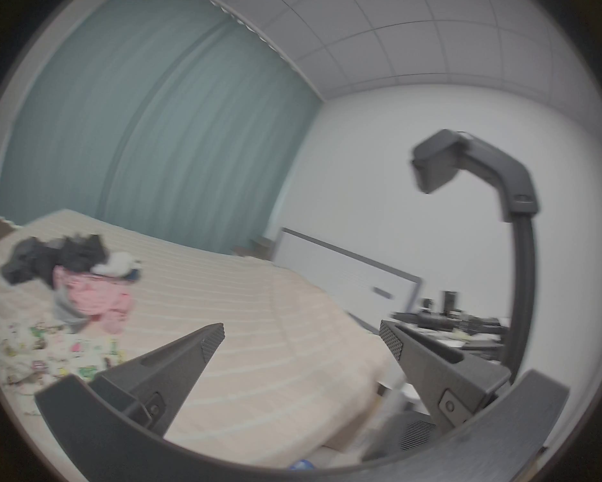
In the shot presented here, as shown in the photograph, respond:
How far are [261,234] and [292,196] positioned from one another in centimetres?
63.6

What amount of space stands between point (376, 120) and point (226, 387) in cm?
221.4

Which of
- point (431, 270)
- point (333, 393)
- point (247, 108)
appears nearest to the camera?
point (333, 393)

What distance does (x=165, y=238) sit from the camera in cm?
132.3

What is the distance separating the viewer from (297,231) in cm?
173.8

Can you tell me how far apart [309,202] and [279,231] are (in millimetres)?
478

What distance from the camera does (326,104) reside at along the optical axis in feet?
6.77

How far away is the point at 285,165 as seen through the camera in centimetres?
203.6

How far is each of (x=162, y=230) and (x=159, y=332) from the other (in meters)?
1.34

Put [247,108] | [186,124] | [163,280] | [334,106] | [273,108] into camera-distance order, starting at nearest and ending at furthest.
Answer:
[163,280] → [186,124] → [247,108] → [273,108] → [334,106]

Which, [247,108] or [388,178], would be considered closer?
[388,178]

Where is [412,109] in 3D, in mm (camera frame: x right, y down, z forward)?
(1112, -1317, 1188)

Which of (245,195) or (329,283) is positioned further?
(245,195)

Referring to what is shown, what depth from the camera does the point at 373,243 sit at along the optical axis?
1.19 m

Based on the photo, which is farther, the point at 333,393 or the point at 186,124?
the point at 186,124

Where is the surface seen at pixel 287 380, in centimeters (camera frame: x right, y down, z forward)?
(-4.1, 41.3, 39.8)

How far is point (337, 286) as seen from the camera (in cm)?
126.7

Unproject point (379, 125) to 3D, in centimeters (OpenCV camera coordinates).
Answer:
(80.7, -119.0, 139.7)

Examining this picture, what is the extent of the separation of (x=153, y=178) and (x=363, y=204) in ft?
6.05

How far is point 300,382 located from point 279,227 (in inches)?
65.52

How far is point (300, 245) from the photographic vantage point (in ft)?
5.43

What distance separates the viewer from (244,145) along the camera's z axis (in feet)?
5.20

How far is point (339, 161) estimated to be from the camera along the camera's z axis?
63.87 inches
